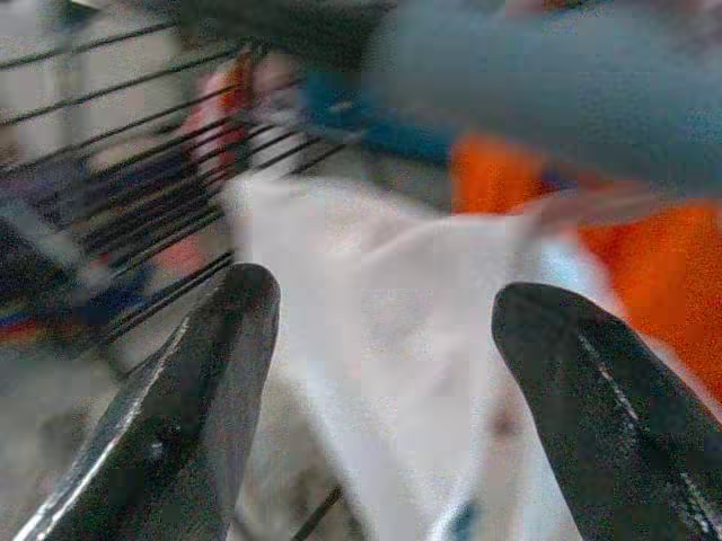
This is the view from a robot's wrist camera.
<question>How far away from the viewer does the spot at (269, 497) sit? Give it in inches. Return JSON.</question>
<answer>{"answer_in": 35.0}</answer>
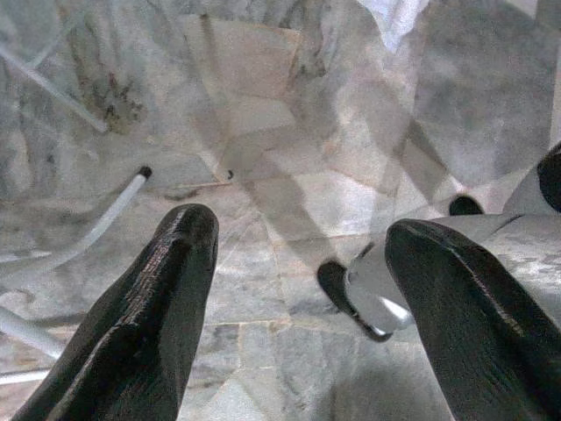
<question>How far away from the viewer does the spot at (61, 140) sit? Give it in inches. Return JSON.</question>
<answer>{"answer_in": 36.0}</answer>
